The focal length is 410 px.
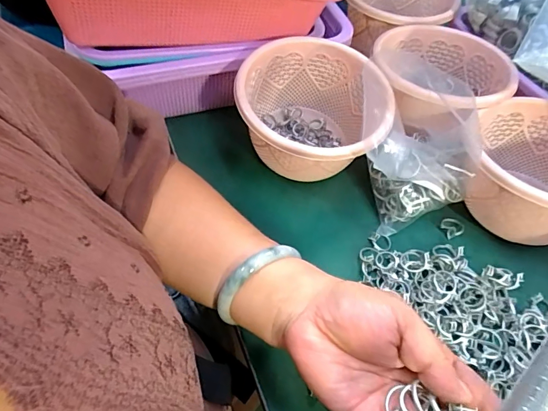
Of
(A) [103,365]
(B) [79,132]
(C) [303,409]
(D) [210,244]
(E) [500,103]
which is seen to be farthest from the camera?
(E) [500,103]

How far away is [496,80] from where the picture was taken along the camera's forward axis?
46.6 cm

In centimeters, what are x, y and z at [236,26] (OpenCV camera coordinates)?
(-3.8, -17.8, 40.5)

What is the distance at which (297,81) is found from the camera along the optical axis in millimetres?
453

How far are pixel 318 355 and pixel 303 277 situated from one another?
0.155ft

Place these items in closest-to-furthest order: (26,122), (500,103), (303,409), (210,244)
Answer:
(26,122)
(210,244)
(303,409)
(500,103)

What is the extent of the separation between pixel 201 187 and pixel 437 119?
0.846 feet

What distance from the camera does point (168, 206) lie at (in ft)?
0.94

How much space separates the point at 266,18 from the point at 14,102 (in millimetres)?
277

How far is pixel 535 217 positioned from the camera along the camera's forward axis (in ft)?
1.15

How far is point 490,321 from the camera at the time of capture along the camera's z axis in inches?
13.51

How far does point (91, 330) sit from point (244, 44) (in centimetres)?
33.9

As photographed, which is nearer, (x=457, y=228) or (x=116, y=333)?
(x=116, y=333)

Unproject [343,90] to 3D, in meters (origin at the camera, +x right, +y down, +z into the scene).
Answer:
(0.076, -0.126, 0.446)

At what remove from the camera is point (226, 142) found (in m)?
0.46

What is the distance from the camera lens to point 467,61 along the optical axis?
1.590 ft

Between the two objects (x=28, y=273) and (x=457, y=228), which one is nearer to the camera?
(x=28, y=273)

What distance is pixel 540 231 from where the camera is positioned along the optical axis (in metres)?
0.36

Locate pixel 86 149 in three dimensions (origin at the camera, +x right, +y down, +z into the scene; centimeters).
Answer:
(-11.4, -3.4, 24.8)

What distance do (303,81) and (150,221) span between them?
0.845 ft

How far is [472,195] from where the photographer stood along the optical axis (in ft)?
1.28

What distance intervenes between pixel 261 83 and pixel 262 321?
0.866 ft
